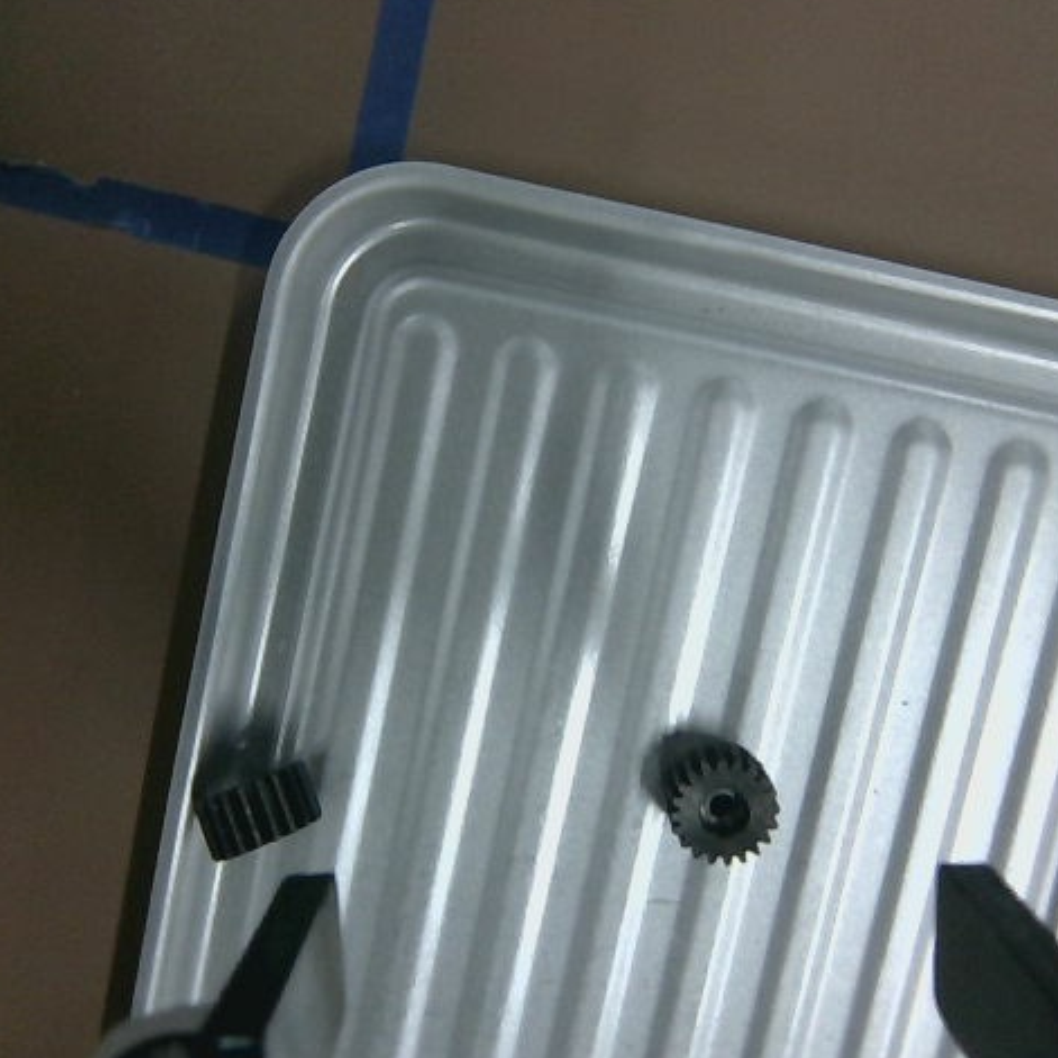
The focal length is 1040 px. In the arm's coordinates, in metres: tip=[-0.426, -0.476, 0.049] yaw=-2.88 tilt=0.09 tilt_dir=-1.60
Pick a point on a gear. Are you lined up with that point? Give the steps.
Gear: pixel (722, 805)
Going straight down, the gripper lands at: (606, 793)
Gap right in the image ~ 0.023 m
Gap up in the image ~ -0.001 m
Image right, in the arm's axes = (cos(yaw), sin(yaw)) = (cos(-2.88), sin(-2.88)) = (-0.966, -0.259)
Image up, in the arm's axes = (-sin(yaw), cos(yaw)) = (0.259, -0.966)
Move = gap right * image right + gap up * image up = 0.023 * (-0.966, -0.259) + (-0.001) * (0.259, -0.966) = (-0.022, -0.005) m
Goal = tip + move = (-0.426, -0.476) + (-0.022, -0.005) = (-0.448, -0.481) m
Length of the move = sqrt((-0.022)**2 + (-0.005)**2) = 0.023 m
Lined up (within 0.02 m)? 0.023 >= 0.02, so no
